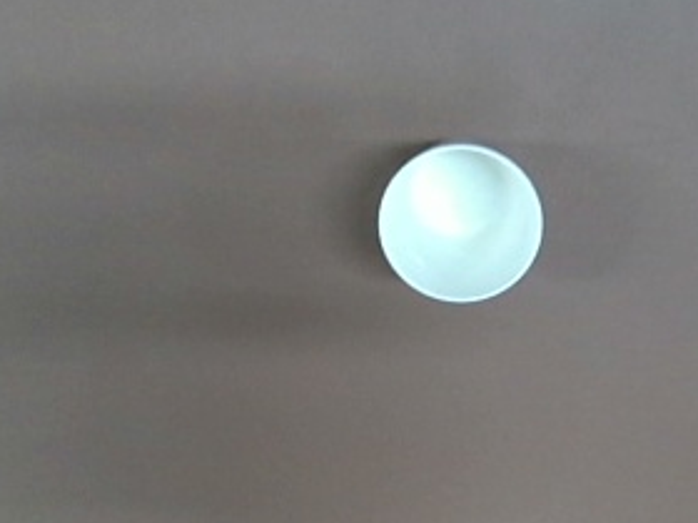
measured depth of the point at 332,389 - 0.568 meters
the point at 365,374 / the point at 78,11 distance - 0.251 meters
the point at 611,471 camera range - 0.565 meters
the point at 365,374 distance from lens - 0.564 meters
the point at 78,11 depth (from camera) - 0.525 meters
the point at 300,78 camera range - 0.523 meters
